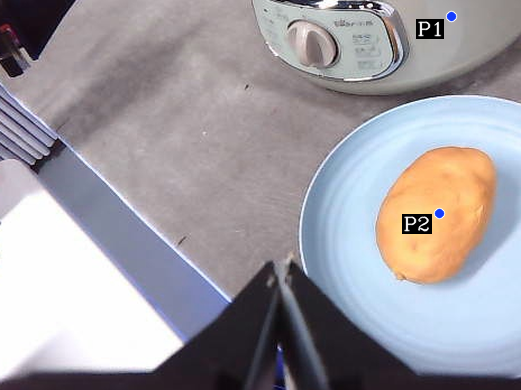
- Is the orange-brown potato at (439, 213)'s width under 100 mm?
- yes
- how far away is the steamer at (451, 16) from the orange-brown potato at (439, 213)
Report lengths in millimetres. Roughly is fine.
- 133 mm
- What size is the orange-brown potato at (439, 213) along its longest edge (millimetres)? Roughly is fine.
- 92 mm
